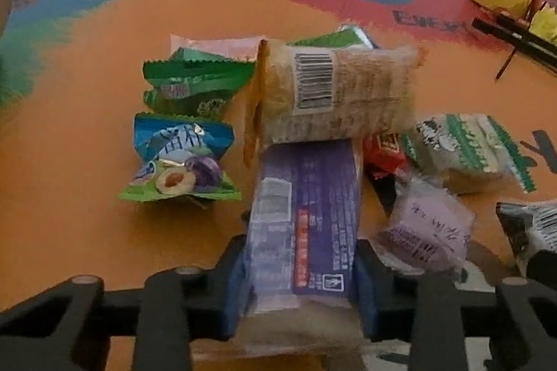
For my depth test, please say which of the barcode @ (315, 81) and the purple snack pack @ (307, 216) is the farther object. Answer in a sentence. The barcode is deeper.
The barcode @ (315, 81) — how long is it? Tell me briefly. Roughly 2.5 centimetres at its longest.
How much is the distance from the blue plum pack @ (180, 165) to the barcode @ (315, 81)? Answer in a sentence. It's about 6.4 centimetres.
